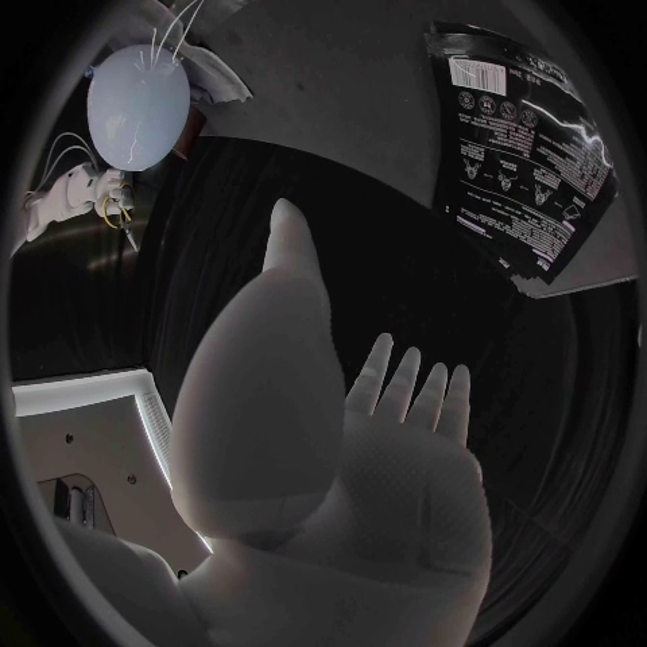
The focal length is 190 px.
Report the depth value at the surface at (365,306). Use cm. 57.0
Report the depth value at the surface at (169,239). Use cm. 98.6
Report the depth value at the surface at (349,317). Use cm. 59.1
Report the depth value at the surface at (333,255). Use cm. 60.9
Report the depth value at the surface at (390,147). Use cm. 17.7
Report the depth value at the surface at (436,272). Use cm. 48.6
